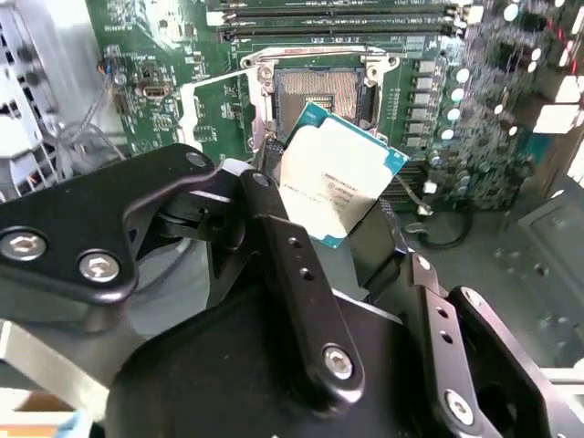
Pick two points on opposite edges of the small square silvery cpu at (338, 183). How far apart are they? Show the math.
Real size ≈ 4.5 cm
Endpoints: (283, 151), (374, 204)
Apparent size = √((374 − 283)² + (204 − 151)²) = 105 px
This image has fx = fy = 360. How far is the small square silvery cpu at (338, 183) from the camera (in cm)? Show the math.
Distance from the camera = focal length × real size / apparent size = 360 × 4.5 / 105 = 15.4 cm
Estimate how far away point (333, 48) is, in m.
0.229
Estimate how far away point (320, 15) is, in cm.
21.7
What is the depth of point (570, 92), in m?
0.215
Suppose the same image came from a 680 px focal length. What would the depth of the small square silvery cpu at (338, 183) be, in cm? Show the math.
Distance from the camera = focal length × real size / apparent size = 680 × 4.5 / 105 = 29.1 cm
